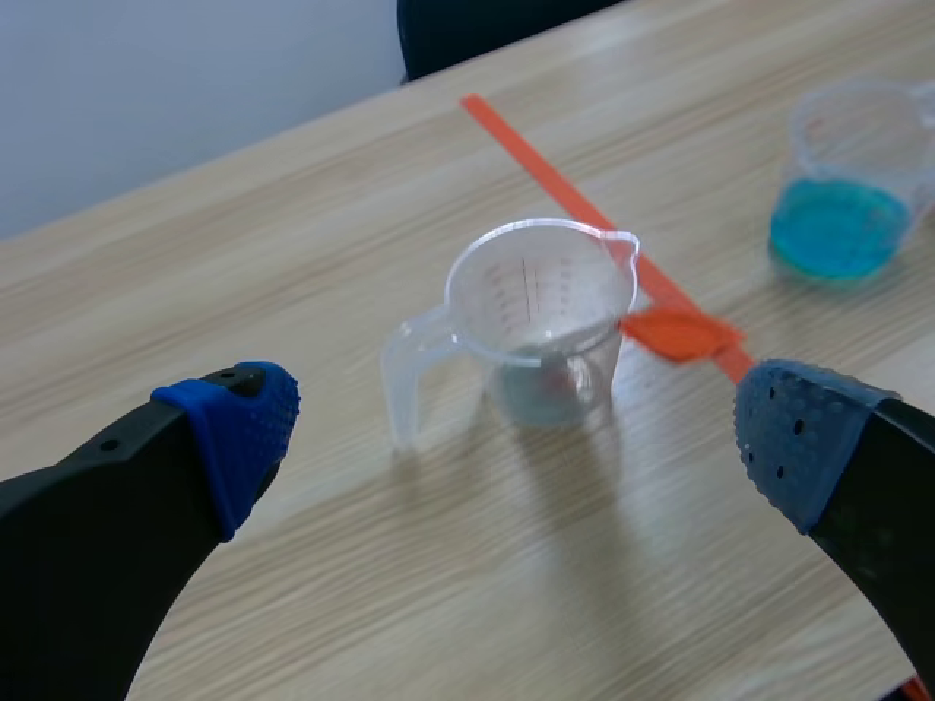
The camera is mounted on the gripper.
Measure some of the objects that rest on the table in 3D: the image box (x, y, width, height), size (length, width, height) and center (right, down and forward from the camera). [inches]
- clear plastic measuring cup: [381, 219, 257, 228], [5.1, 3.5, 3.4], [0.9, -0.2, 12.5] in

